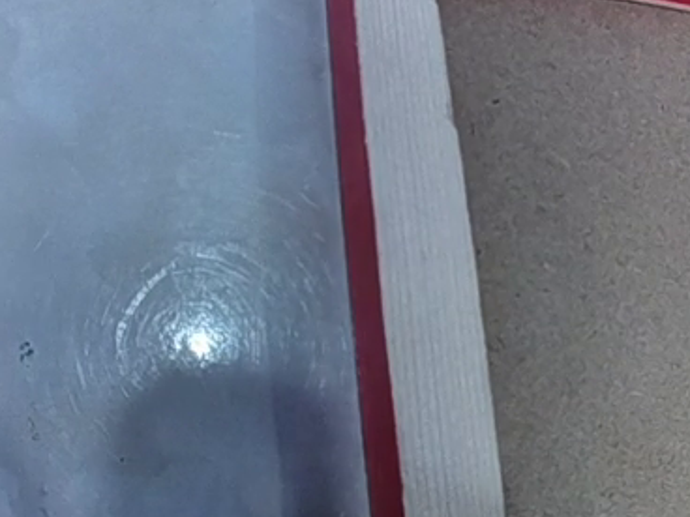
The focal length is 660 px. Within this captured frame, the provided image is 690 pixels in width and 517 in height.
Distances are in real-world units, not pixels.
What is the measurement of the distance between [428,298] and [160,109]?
0.192 feet

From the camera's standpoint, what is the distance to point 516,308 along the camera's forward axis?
11.1 centimetres

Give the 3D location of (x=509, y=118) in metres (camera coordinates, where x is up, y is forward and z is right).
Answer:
(0.026, 0.120, 0.031)

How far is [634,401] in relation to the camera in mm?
110

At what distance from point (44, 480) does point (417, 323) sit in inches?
2.55

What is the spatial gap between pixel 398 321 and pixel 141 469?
0.156 ft

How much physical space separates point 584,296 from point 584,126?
3.5 centimetres

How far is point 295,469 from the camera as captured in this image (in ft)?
0.34

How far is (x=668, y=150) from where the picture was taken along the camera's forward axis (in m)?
0.12

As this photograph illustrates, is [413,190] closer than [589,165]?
Yes

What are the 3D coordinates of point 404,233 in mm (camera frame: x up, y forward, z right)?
(4, 98, 9)

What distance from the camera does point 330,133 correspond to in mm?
119

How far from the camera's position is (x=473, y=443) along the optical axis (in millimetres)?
92

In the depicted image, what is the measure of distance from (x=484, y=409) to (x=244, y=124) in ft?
0.21

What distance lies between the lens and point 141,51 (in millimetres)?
116

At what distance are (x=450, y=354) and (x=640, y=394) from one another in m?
0.04

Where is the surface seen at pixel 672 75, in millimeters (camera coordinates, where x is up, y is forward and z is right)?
(40, 131, 72)

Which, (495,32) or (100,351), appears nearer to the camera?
(100,351)

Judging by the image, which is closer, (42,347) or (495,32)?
(42,347)

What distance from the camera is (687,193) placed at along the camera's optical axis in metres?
0.12

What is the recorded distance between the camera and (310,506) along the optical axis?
0.10 metres
